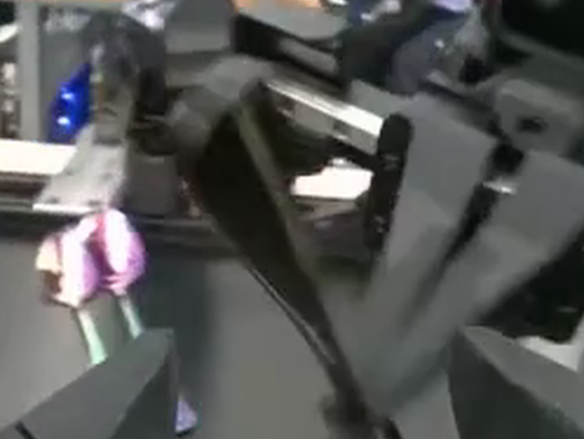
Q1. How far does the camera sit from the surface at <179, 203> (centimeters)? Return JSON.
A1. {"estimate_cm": 52.3}

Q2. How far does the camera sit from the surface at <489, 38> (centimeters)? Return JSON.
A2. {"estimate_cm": 21.4}

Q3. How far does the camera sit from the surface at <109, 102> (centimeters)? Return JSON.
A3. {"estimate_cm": 51.6}

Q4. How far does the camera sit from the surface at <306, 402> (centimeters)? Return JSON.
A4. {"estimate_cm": 38.6}

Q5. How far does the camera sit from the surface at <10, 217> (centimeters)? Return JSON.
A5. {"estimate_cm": 51.6}

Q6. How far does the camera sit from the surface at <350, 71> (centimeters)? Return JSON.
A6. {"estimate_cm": 24.2}

